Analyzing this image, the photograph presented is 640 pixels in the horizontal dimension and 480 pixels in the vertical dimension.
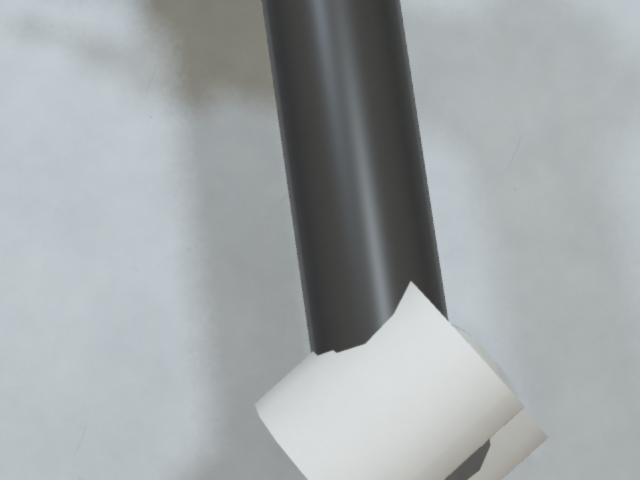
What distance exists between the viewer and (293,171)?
2.292 feet

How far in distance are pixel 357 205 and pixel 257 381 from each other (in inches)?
15.45

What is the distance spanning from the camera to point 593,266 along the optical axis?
3.445ft

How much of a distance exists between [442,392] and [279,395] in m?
0.074

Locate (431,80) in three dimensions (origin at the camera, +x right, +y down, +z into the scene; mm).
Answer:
(75, -107, 1047)

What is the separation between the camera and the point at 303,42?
693mm

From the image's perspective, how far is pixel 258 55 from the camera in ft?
3.433

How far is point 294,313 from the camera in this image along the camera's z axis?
105.1cm

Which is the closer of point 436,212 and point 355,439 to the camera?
point 355,439

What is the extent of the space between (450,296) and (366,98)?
0.384 metres

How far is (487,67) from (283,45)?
37.0 centimetres

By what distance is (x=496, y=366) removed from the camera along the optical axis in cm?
102.1

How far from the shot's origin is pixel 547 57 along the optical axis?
1047 millimetres

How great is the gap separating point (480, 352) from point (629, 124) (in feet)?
0.607

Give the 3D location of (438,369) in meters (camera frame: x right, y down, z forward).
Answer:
(0.050, 0.055, 0.659)

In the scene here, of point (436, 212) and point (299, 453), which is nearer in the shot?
point (299, 453)

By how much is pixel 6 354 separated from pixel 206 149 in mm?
193

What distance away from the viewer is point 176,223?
1.049 m

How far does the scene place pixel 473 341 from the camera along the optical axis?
3.341ft

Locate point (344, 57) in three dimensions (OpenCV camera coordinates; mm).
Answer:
(11, -80, 688)

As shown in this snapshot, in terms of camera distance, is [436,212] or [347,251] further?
[436,212]
